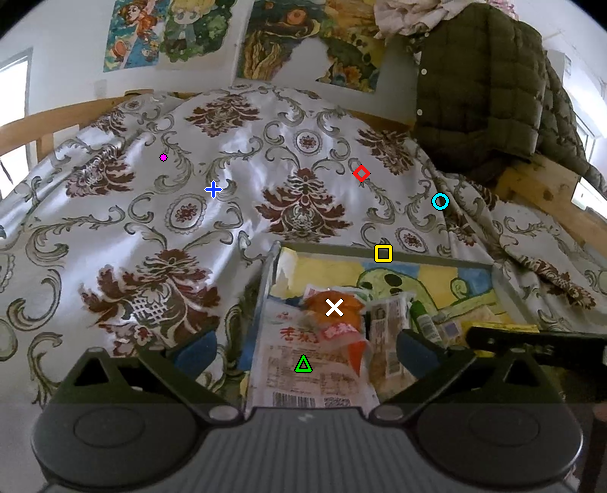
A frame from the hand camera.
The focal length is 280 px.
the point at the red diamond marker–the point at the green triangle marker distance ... 0.45 metres
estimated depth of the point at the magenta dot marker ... 0.44 metres
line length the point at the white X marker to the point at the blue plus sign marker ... 0.30 metres
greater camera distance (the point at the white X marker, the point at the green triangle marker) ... the point at the white X marker
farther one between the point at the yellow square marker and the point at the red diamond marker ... the point at the red diamond marker
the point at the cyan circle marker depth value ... 0.60 metres
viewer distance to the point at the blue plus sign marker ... 0.43 metres
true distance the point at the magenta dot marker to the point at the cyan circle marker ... 0.60 metres
